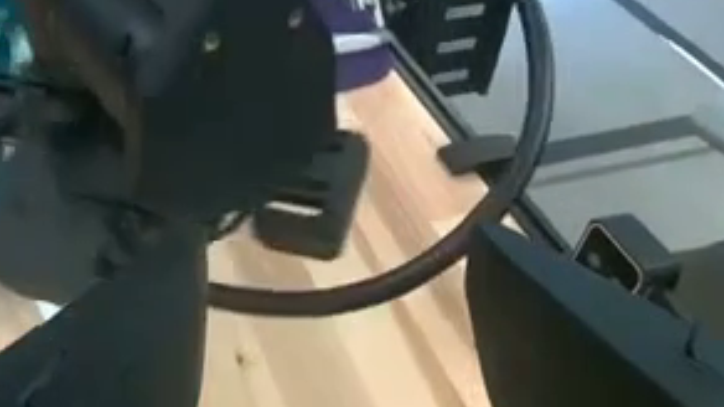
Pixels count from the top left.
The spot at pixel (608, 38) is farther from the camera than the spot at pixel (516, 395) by 2.34 m.
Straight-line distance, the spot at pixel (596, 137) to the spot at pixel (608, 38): 0.54 m.
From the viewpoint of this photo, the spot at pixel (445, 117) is 0.60 m away.
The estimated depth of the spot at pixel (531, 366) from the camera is 0.09 m.
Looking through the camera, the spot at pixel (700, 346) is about 0.08 m away.
